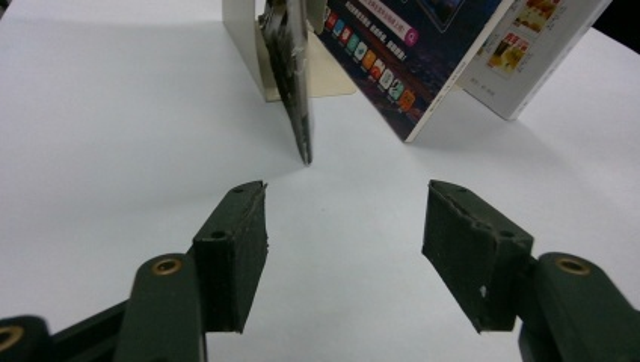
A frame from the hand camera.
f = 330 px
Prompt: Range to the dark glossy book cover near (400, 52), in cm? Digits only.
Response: 24.6

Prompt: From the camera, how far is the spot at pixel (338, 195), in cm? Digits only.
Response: 20.1

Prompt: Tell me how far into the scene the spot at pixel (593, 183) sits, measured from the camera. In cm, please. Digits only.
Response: 26.2

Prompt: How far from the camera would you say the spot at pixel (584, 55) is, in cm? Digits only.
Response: 46.5

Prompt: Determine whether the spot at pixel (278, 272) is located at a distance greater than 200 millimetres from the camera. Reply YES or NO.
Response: NO

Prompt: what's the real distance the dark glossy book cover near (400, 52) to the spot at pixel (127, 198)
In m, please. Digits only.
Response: 0.208

